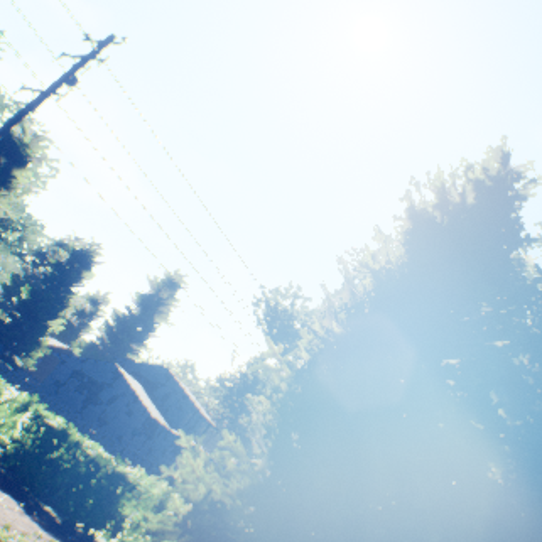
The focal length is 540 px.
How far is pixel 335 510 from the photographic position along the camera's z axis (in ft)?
26.2

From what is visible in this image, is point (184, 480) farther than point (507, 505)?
Yes

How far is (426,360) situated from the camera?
380 inches

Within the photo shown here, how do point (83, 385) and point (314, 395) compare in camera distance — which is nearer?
point (314, 395)

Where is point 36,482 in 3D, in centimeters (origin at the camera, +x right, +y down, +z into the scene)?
(-595, 559, 1530)

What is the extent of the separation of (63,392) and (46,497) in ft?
142

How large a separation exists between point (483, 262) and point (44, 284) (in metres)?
54.3

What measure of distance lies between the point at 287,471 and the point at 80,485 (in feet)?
24.1

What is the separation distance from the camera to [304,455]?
9374 mm

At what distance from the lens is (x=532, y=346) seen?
30.0 feet

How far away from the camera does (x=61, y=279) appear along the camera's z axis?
60.1 m

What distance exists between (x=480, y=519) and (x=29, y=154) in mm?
42610

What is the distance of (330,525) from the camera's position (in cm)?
768

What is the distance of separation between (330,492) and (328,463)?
2.32 feet

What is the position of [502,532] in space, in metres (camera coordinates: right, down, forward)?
(3.46, 3.92, 7.43)

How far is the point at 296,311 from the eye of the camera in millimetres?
30516

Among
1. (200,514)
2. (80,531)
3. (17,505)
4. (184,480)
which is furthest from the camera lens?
(80,531)

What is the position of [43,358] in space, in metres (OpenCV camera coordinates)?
(-28.47, 11.68, 76.07)

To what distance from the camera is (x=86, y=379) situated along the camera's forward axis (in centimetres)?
5690

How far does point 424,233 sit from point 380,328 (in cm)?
278

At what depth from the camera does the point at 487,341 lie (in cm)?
1076

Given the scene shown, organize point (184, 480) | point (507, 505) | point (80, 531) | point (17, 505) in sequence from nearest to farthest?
point (507, 505), point (184, 480), point (17, 505), point (80, 531)

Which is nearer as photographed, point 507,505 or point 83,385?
point 507,505
